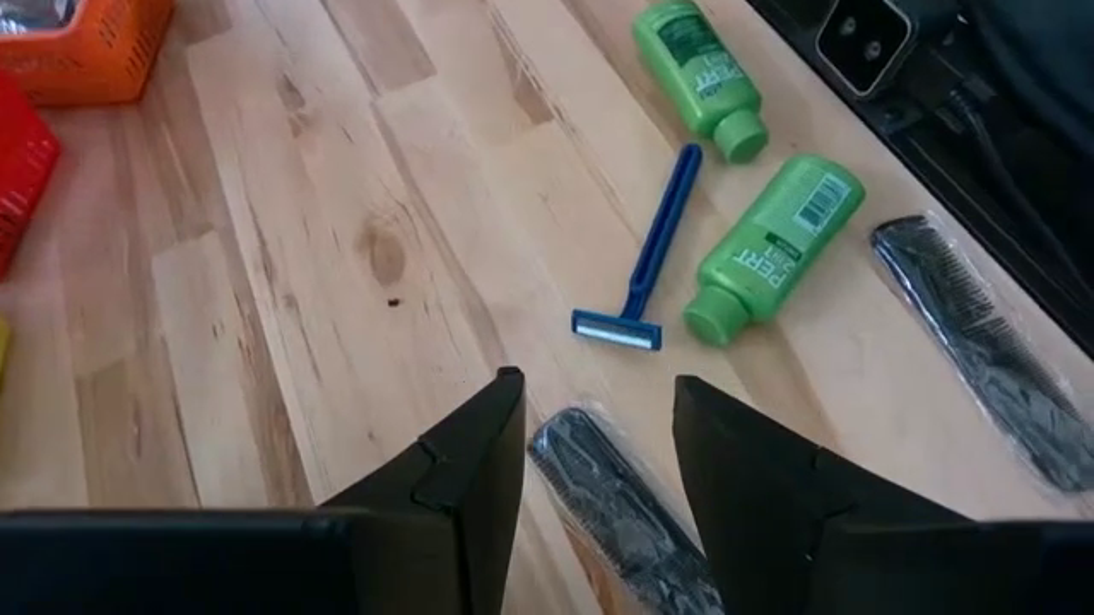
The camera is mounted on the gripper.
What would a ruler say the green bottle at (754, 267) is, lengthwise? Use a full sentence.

The maximum extent of the green bottle at (754, 267) is roughly 4.0in.

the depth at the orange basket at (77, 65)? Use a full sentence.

The orange basket at (77, 65) lies at roughly 11.8in from the camera.

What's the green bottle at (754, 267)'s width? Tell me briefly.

The green bottle at (754, 267) has a width of 1.4in.

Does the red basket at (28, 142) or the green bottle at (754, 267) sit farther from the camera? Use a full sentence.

Between the red basket at (28, 142) and the green bottle at (754, 267), the greater distance from the camera belongs to the red basket.

